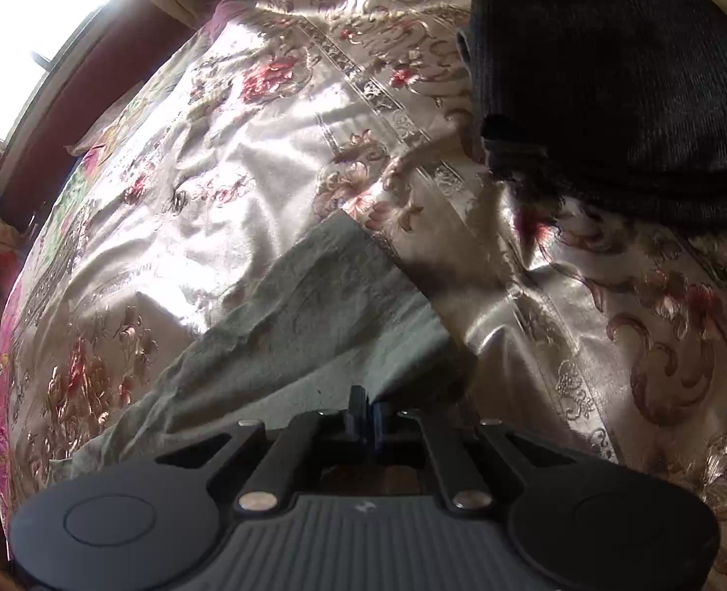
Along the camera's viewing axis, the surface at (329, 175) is 25.9 centimeters out.
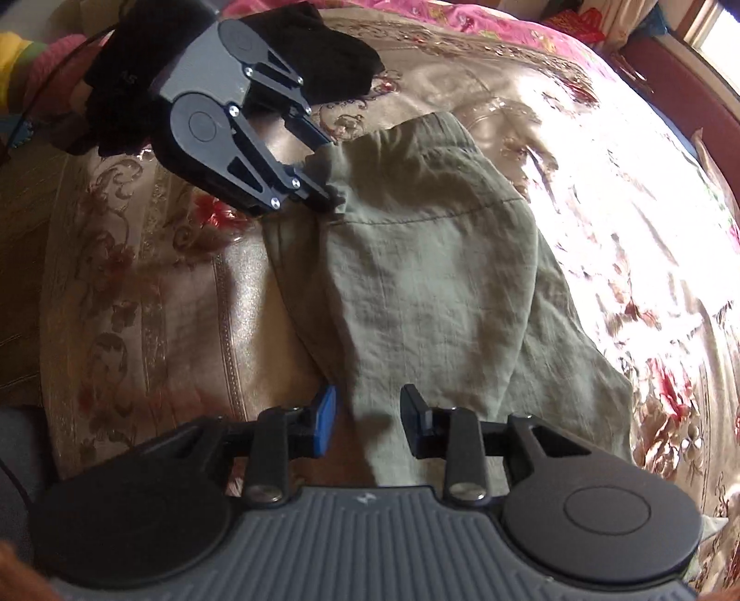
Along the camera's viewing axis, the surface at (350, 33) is 43.6 centimeters out.
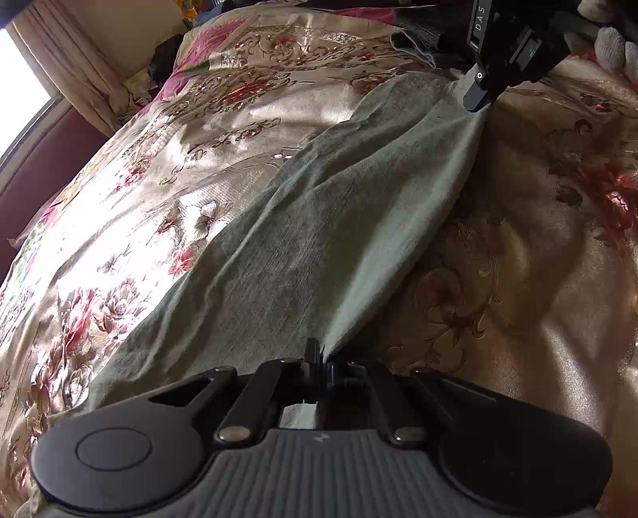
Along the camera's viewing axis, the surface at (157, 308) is 20.3 centimeters out.
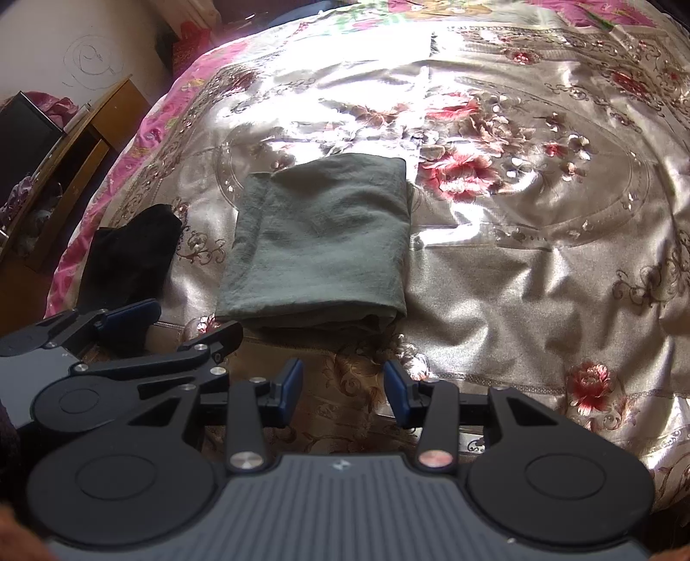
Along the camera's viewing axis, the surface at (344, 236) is 32.8 centimeters out.
